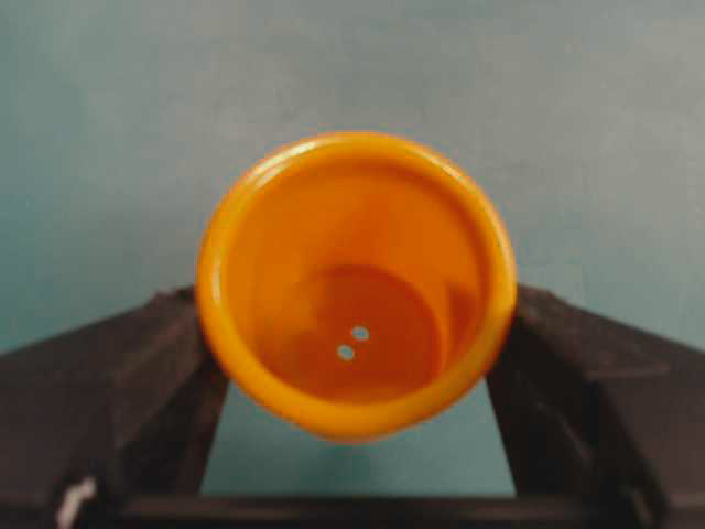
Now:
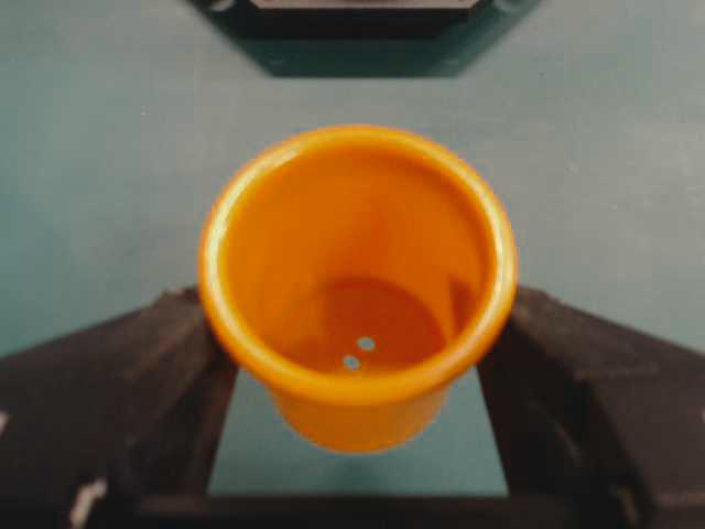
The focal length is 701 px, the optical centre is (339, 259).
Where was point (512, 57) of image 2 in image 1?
out of view
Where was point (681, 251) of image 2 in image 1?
[654, 126]
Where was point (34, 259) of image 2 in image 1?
[64, 114]
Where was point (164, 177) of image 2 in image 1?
[183, 46]
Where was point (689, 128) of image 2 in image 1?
[669, 19]
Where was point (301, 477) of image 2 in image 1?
hidden
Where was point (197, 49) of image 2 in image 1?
out of view
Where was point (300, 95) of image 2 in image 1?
out of view
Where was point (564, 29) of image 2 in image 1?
out of view
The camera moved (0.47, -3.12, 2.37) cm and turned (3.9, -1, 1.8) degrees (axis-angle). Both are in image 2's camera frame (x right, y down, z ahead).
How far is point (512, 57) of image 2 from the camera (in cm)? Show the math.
Same point in image 1: out of view, so can't triangulate
Estimated depth ≈ 26.2 cm
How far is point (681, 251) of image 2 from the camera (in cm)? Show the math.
Same point in image 1: (654, 126)
Lens distortion: small
Without the rotation = (654, 126) rotated by (-3.9, 1, -1.8) degrees = (662, 164)
Shift in y = 164 - 251 = -87 px
Pixels from centre = 164 - 259 = -95 px
Depth = (focal length · move down - pixels from centre · move ahead) / shift = (701 · (-3.12) - (-95) · 2.37) / (-87) = (-2187.12 - (-225.15)) / (-87) = -1961.97 / (-87) = 22.6 cm
